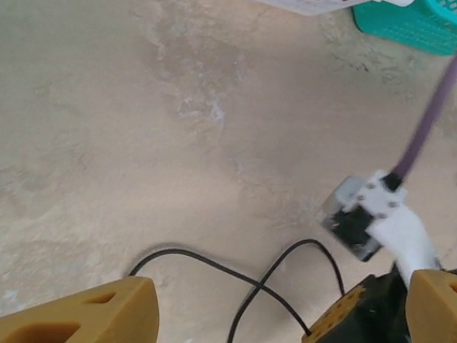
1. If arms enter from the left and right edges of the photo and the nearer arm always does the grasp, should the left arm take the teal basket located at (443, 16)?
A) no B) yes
A)
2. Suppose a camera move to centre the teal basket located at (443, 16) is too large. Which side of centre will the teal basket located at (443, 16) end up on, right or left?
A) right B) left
B)
